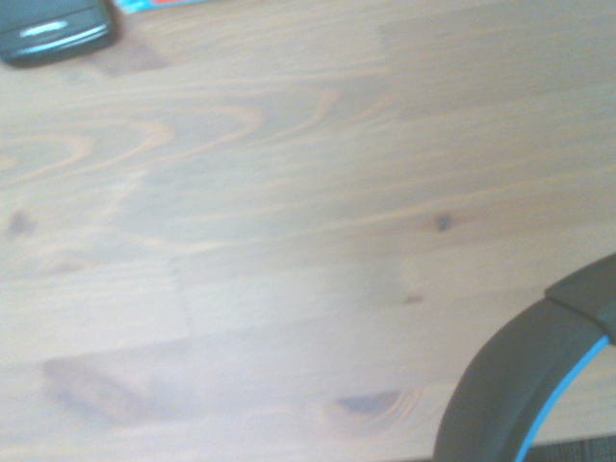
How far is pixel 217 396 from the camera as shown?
0.309 metres

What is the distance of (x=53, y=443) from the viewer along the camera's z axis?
31.7cm

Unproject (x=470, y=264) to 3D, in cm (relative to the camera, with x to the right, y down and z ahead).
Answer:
(8.1, 1.9, 29.3)

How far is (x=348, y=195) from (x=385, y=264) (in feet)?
0.129

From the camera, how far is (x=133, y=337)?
30.6 centimetres

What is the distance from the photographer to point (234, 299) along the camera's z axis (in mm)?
301

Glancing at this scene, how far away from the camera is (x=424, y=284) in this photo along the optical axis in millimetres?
295

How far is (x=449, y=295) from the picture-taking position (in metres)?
0.296

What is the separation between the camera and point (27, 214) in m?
0.299

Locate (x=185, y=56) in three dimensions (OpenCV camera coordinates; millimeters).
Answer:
(-60, -82, 284)

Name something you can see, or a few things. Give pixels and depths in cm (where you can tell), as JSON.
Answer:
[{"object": "curved black-and-blue band", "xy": [524, 390]}, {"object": "dark phone", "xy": [54, 28], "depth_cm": 27.4}]

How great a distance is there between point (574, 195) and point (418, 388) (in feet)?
0.406

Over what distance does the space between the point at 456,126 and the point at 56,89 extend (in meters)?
0.196

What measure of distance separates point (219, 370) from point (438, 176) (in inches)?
5.91

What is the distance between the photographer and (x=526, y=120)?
282 mm
